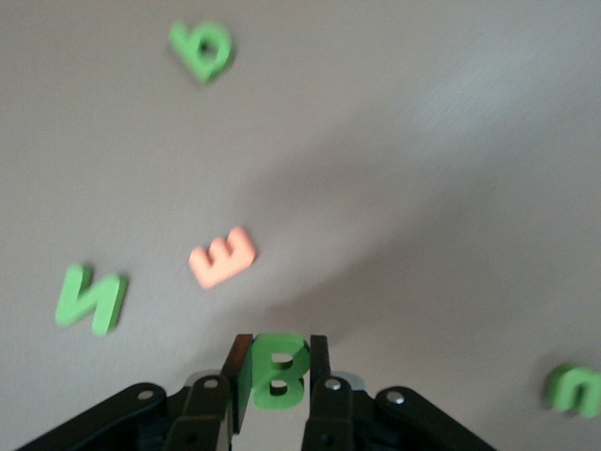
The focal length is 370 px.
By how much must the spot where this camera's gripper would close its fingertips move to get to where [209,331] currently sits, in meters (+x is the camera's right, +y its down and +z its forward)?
(-0.041, -0.006, 0.037)

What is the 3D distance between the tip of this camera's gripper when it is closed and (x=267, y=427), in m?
0.061

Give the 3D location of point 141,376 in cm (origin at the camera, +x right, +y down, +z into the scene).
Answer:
(-9.0, 8.1, 20.0)

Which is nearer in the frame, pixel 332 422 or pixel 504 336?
pixel 332 422

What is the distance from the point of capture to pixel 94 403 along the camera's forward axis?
0.199m

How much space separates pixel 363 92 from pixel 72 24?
6.56 inches

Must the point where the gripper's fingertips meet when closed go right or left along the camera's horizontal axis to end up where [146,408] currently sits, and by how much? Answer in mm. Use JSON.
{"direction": "left", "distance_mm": 35}

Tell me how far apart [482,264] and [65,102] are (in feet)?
0.820

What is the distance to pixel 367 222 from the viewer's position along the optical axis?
203mm

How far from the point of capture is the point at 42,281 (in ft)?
0.655

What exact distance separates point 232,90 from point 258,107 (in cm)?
1.8

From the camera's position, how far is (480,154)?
0.669 ft

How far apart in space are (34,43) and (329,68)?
164 millimetres

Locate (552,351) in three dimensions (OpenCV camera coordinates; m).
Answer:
(0.141, 0.069, 0.204)

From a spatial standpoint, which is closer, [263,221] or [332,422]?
[332,422]

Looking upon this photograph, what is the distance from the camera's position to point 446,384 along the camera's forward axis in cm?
20.2

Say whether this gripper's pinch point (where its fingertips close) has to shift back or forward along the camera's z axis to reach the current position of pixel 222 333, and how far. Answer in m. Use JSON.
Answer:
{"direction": "forward", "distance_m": 0.037}

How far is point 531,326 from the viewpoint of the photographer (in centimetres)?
20.3

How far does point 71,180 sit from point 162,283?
7.6cm

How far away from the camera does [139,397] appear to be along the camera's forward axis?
0.351ft

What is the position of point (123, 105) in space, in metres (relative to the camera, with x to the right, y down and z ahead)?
(-0.100, -0.069, 0.201)

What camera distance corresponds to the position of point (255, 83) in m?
0.203

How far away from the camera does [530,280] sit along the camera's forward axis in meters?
0.204

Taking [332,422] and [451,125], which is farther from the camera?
[451,125]

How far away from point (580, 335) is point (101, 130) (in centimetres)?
29.3
